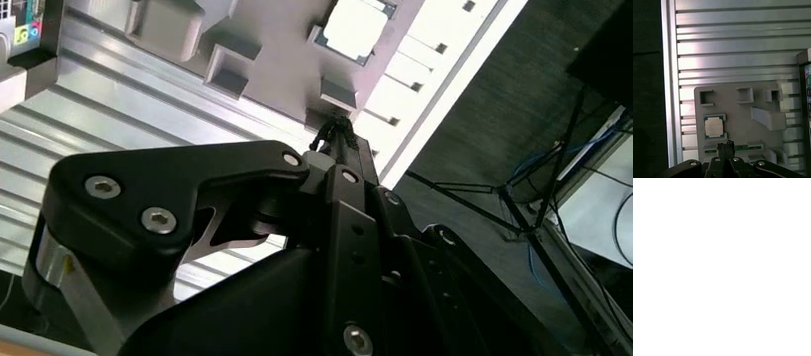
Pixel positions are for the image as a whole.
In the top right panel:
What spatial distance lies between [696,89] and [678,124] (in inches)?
4.01

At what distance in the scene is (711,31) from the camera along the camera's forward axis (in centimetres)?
38.8

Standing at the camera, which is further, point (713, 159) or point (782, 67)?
point (782, 67)

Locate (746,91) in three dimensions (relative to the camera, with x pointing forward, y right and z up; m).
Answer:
(0.379, 0.061, -0.007)

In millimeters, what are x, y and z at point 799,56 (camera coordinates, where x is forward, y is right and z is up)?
(373, 193, 82)

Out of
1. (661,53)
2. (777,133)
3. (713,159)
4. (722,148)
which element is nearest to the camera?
(713,159)

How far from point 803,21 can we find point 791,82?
6.65 inches

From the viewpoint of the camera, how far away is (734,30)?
391mm

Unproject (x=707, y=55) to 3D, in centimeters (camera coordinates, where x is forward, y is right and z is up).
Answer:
(38.6, -3.8, 8.8)

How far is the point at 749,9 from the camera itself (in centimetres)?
39.6

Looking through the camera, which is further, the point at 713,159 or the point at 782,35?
the point at 782,35

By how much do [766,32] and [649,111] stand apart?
1.108 m

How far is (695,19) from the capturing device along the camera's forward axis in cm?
38.7

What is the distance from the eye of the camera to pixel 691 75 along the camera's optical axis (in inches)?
14.99

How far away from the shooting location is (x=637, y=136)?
3.802 ft

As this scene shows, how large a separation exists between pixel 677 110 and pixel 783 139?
0.932ft

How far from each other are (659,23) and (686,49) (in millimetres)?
1038

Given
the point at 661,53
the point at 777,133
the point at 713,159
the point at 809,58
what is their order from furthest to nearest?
the point at 661,53 → the point at 777,133 → the point at 809,58 → the point at 713,159

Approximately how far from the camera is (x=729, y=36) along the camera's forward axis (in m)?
0.390

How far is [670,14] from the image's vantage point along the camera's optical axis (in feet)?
1.266

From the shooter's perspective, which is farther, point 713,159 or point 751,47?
point 751,47

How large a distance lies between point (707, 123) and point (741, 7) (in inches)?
12.48

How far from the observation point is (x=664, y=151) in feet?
3.816
